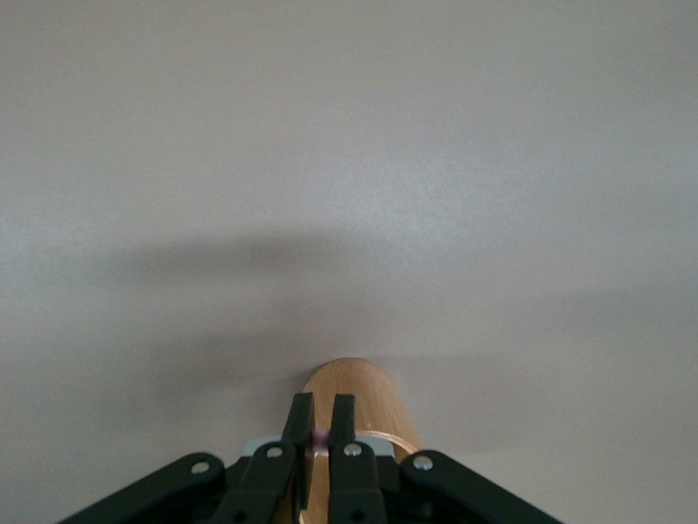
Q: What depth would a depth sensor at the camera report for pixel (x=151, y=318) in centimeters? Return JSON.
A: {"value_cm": 33.9}
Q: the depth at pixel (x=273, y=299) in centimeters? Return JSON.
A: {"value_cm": 34.2}
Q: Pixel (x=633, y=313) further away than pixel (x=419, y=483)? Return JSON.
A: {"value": true}
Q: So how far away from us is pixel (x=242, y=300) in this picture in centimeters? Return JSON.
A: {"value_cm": 34.1}
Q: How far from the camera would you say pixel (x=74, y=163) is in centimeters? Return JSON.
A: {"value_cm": 32.5}
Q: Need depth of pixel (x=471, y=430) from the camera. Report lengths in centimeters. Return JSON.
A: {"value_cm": 36.1}
